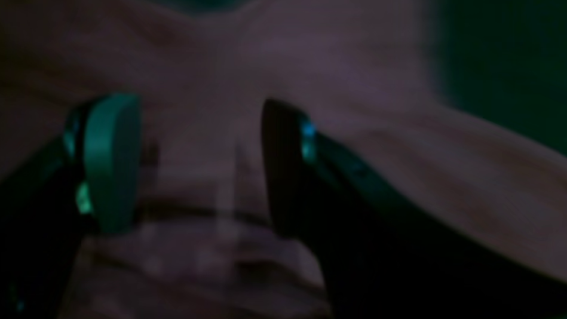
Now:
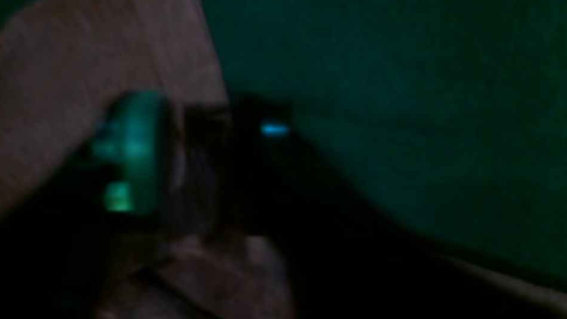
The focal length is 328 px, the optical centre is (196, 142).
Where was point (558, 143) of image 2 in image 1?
out of view
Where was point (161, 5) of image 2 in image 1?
out of view
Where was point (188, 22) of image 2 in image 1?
out of view
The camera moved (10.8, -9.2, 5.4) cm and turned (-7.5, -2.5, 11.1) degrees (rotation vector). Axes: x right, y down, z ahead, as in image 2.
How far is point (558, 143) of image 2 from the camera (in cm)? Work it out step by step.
Same point in image 1: out of view, so can't triangulate
Depth ≈ 9.3 cm
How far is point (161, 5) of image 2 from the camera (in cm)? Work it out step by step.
Same point in image 1: out of view, so can't triangulate
Depth ≈ 10.8 cm
